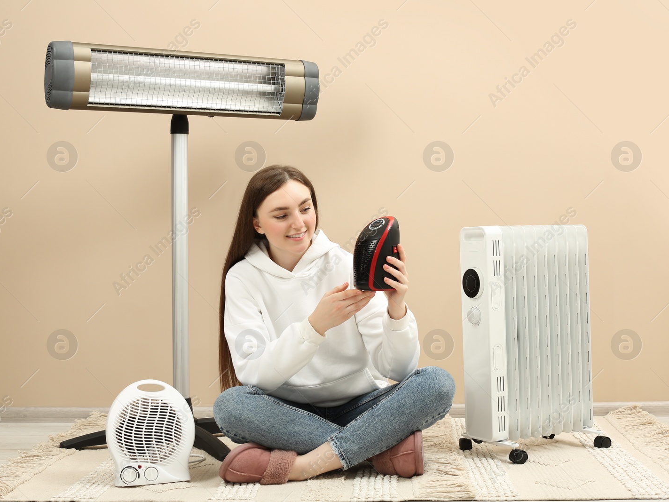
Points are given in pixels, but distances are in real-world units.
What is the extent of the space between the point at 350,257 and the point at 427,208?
0.51m

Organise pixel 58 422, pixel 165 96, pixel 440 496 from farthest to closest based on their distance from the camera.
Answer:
pixel 58 422 → pixel 165 96 → pixel 440 496

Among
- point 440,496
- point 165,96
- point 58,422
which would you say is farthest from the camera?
point 58,422

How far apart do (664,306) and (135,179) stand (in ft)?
5.51

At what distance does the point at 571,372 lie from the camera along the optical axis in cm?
143

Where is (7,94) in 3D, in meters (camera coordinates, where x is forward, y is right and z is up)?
(1.82, -1.00, 0.47)

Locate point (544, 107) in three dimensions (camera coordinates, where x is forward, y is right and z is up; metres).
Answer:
(1.82, 0.65, 0.45)

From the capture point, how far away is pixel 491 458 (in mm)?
1328

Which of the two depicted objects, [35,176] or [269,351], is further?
[35,176]

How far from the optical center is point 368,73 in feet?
5.99

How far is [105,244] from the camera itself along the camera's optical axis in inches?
71.7

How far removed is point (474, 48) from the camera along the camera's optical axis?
182cm

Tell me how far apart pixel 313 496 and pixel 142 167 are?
1.15 m

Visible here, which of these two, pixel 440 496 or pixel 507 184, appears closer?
pixel 440 496

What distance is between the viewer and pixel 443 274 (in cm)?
182

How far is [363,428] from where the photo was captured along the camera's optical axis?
119 centimetres

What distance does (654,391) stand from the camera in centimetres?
182

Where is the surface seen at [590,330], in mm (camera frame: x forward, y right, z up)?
(1584, 691, -215)

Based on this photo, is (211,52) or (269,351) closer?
(269,351)

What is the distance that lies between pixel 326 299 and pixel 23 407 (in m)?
1.20

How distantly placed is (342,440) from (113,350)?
95cm

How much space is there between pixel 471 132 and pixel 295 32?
0.62 metres

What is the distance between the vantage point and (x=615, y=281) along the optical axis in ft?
5.98
